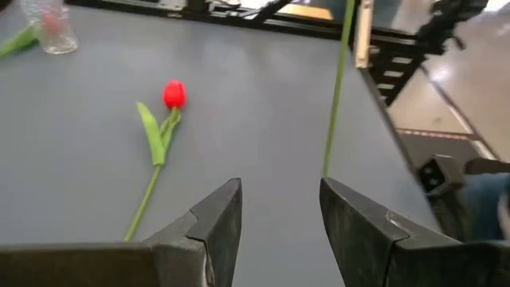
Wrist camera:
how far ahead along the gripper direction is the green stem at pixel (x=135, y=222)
13.2 centimeters.

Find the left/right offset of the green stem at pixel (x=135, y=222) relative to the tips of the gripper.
Left: 14.0 centimeters.

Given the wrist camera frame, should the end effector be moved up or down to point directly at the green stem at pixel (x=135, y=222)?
Down.

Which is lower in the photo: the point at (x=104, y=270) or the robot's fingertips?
The point at (x=104, y=270).

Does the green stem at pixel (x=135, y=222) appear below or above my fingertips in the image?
Below.

